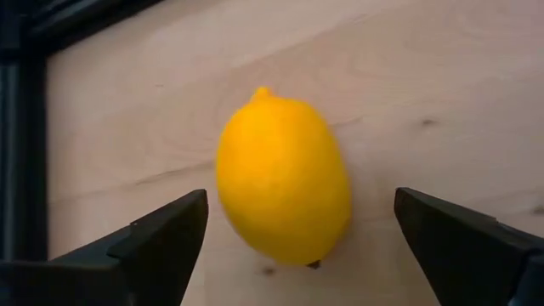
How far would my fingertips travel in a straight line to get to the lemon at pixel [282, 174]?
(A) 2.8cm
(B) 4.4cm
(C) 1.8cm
A
